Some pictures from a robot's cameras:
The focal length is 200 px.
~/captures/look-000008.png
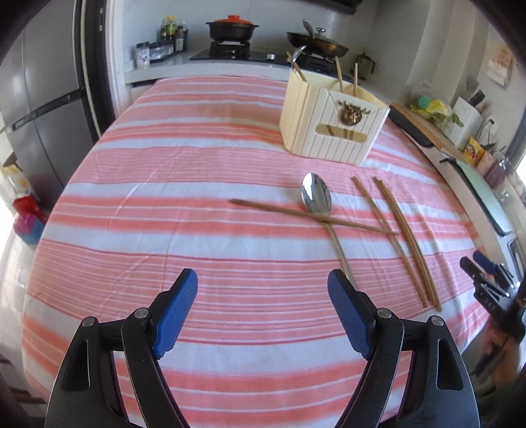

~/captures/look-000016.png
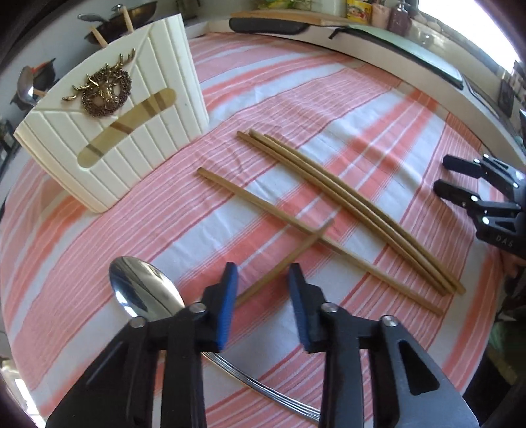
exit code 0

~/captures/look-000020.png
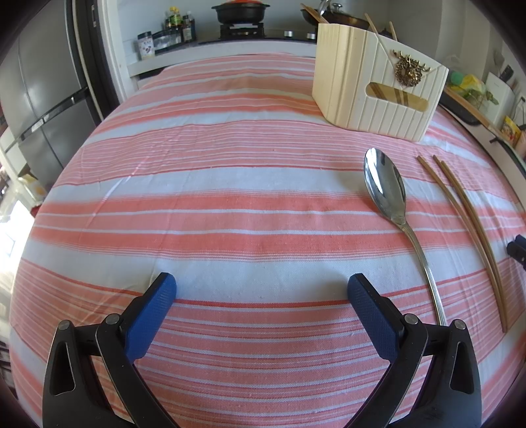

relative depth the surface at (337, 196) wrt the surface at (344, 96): -0.03 metres
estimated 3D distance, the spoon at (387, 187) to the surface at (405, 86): 0.14 metres
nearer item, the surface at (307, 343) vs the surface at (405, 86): the surface at (307, 343)
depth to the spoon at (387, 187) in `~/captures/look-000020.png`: 0.13 metres
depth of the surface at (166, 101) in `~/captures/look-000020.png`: 0.27 metres
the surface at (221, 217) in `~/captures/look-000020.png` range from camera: 0.13 metres
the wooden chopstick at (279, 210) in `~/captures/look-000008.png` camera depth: 0.24 metres
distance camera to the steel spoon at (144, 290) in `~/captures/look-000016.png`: 0.11 metres
